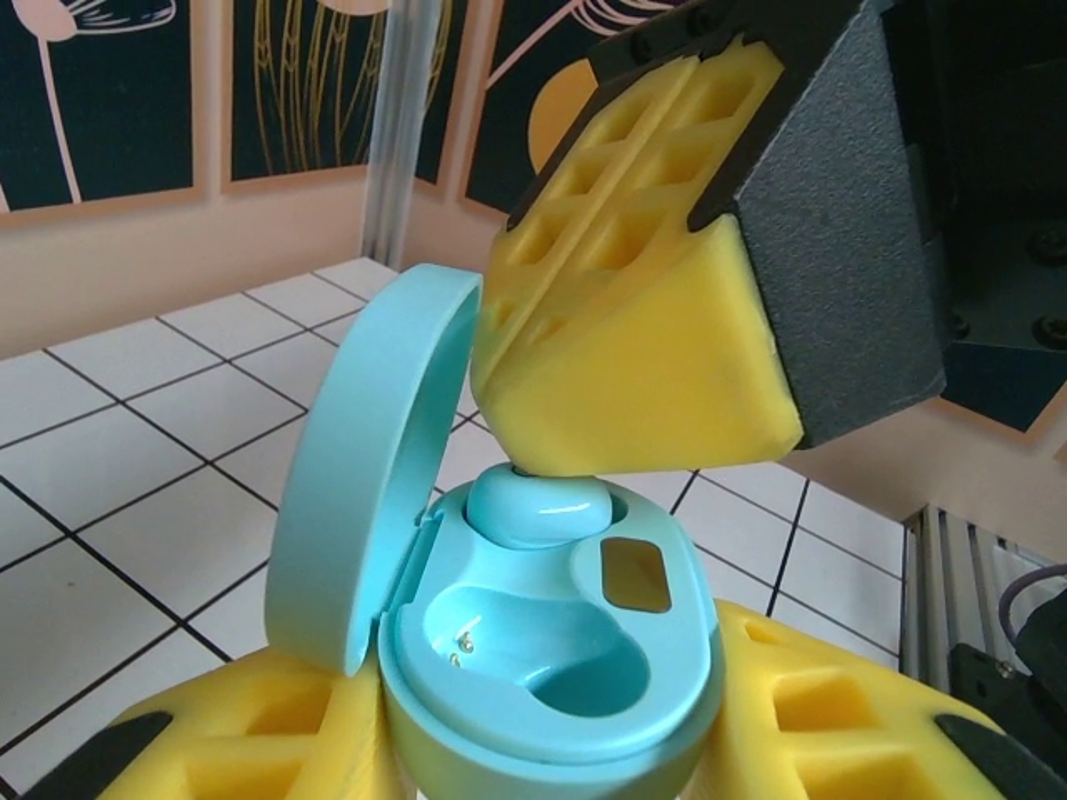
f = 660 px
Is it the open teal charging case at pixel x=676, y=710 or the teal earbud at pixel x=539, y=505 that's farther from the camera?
The teal earbud
